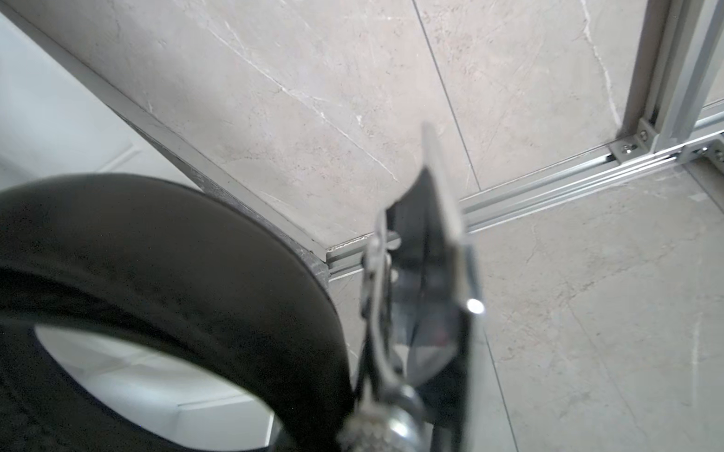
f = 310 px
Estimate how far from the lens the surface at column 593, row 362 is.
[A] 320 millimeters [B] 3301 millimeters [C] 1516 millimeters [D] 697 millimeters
A
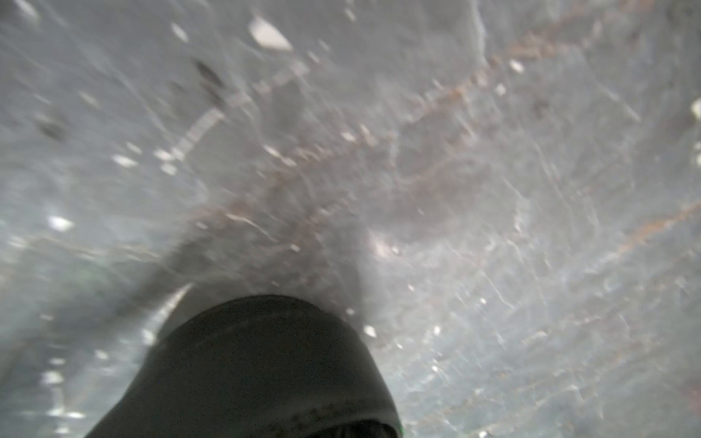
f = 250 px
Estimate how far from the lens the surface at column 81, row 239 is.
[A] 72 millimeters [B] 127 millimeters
A
